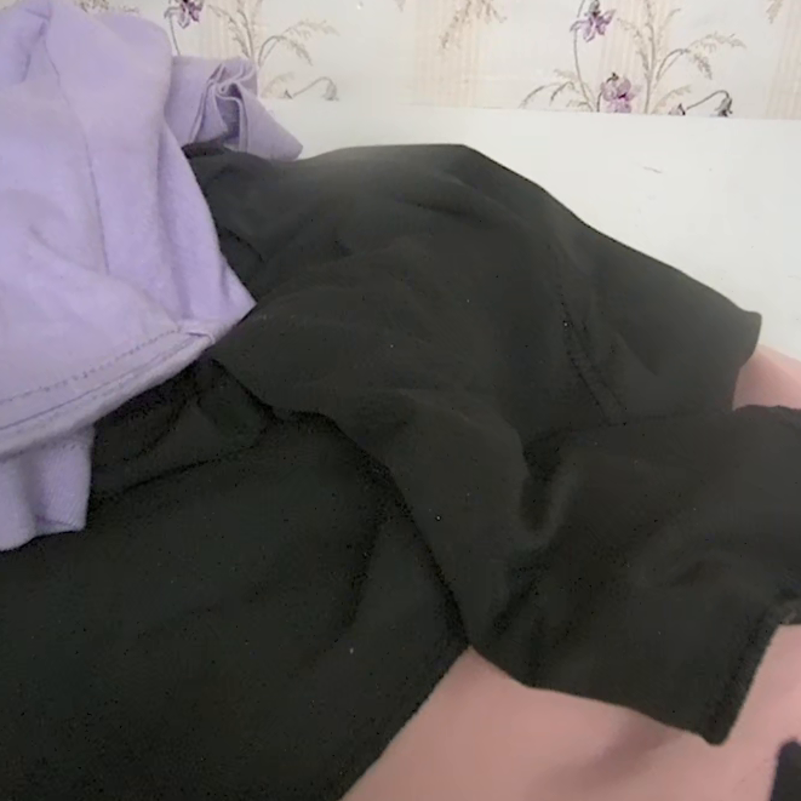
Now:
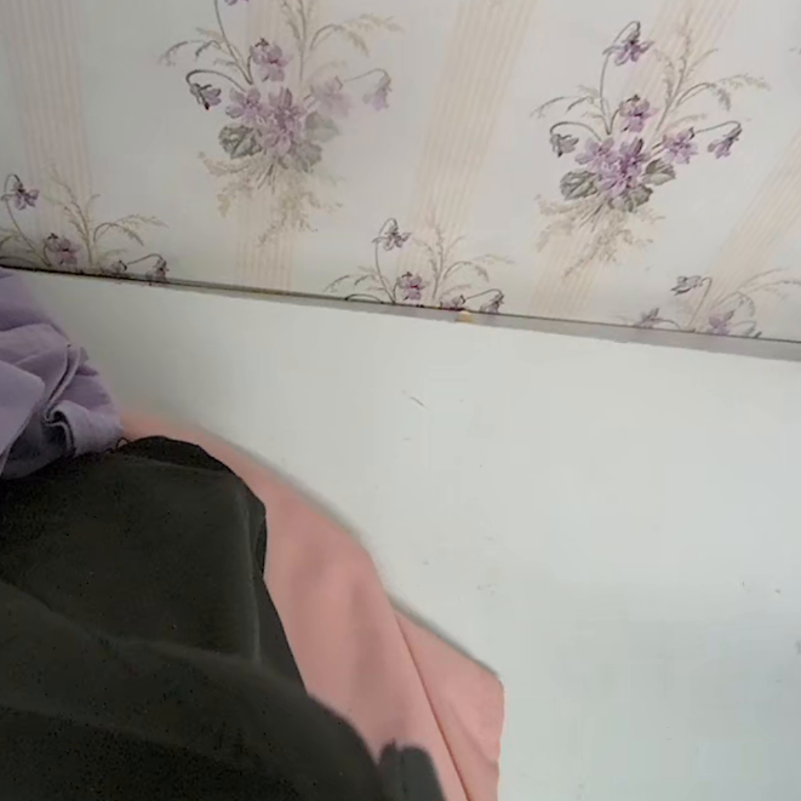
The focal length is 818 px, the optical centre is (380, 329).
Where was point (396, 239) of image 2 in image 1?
[598, 22]
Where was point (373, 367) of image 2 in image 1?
[591, 149]
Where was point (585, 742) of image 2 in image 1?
out of view
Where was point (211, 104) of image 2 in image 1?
out of view
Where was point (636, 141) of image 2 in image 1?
out of view
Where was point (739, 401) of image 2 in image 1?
out of view
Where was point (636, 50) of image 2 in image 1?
out of view
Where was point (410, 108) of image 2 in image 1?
out of view
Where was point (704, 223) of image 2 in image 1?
out of view
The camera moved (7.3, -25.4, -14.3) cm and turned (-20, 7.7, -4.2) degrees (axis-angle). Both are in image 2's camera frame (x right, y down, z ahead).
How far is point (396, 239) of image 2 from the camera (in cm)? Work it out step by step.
In image 1: (598, 22)
Lens distortion: small, but non-square pixels can throw off triangulation
Depth by eye ≈ 54.2 cm
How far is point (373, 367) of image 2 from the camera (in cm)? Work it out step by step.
In image 1: (591, 149)
Lens distortion: small, but non-square pixels can throw off triangulation
Depth by eye ≈ 53.7 cm
